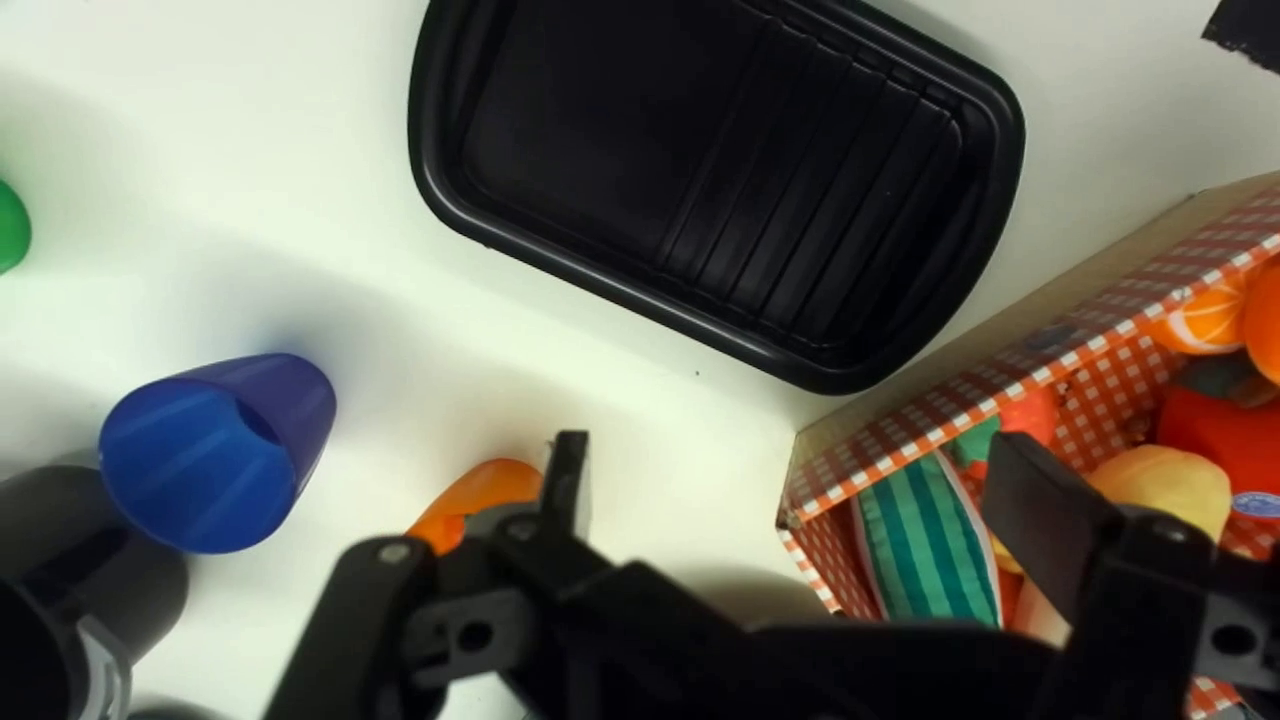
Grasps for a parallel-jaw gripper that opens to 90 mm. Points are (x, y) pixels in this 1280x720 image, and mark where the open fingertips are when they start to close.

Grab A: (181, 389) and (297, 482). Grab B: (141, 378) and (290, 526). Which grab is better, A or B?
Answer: B

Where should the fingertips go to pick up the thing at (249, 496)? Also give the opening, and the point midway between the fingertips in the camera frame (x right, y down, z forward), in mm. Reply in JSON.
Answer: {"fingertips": [[155, 364], [302, 517]], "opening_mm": 90, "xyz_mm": [-181, 36, 323]}

